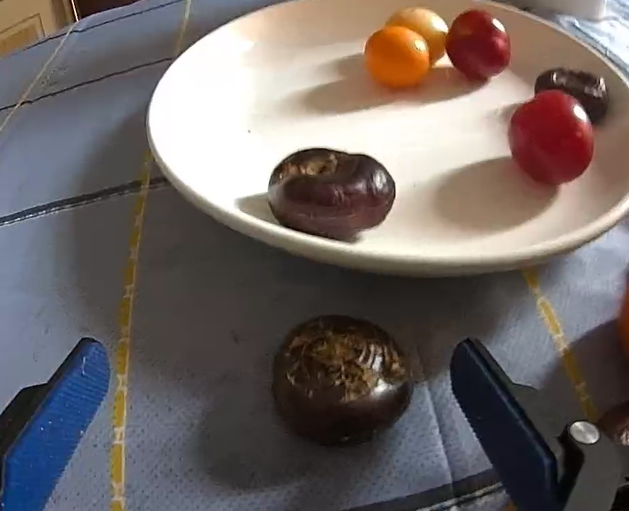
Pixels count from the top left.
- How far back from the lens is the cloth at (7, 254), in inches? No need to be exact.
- Close to 7 in.
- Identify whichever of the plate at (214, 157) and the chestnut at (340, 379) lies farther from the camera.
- The plate is further away.
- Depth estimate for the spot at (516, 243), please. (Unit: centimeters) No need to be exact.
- Approximately 15 cm.
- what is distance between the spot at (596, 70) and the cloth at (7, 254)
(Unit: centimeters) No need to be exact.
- ~34 cm
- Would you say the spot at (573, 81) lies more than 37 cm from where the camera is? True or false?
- false
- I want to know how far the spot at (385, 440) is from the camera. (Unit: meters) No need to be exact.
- I'd estimate 0.12 m.
